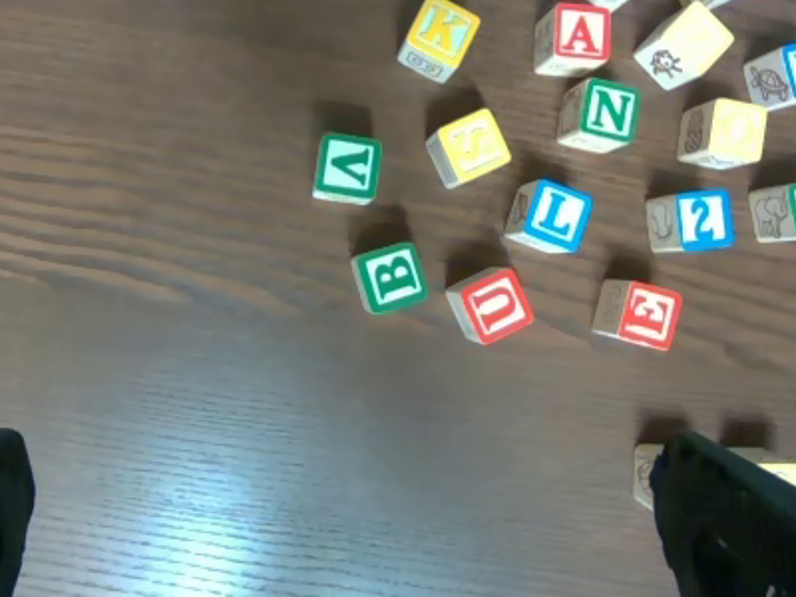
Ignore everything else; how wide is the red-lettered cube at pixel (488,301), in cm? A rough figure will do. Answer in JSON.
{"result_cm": 3}
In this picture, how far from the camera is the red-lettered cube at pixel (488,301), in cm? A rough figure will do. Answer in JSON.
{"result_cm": 32}
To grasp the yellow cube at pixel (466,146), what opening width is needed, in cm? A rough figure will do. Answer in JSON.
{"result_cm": 4}
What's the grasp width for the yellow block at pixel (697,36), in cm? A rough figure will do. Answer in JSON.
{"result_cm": 3}
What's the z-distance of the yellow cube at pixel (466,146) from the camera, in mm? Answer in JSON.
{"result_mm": 327}
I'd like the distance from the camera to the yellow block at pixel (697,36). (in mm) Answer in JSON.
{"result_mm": 340}
